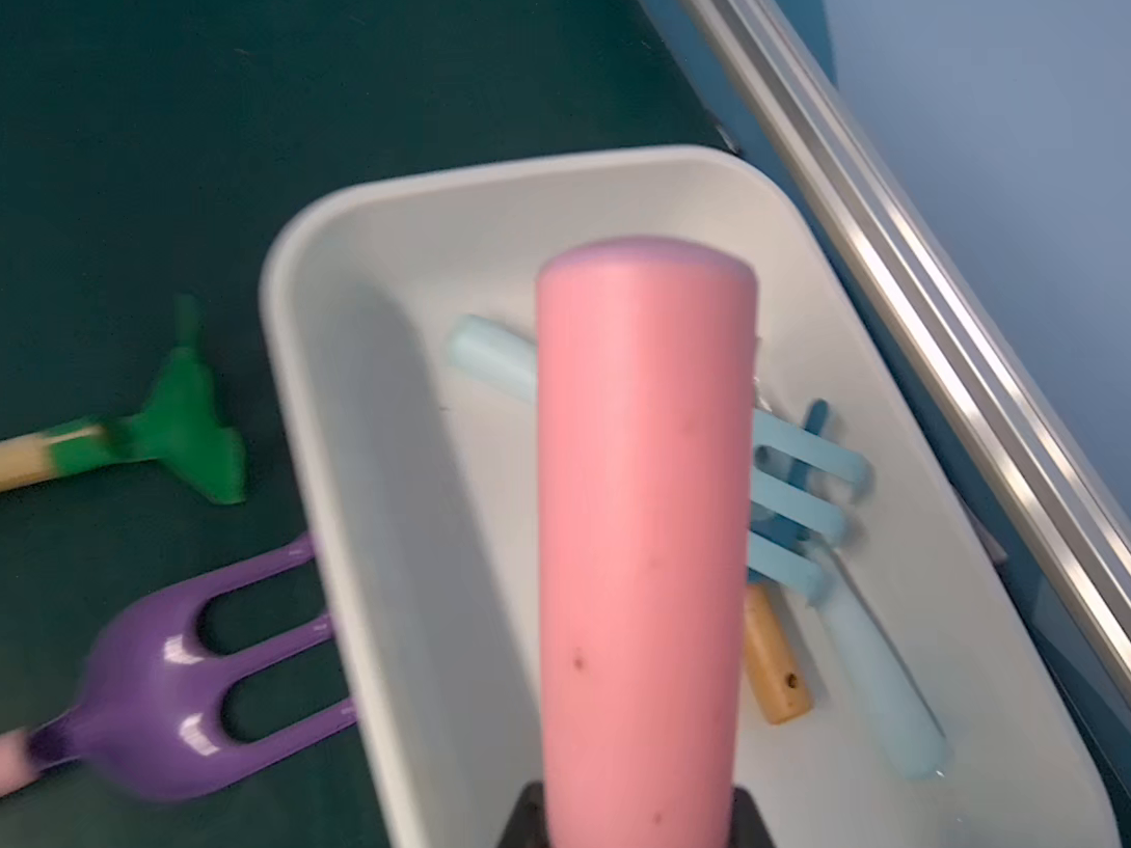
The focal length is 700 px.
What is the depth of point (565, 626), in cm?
7.7
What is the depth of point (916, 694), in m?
0.334
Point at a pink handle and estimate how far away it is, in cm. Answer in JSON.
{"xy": [643, 305], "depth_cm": 6.8}
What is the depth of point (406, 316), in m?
0.310
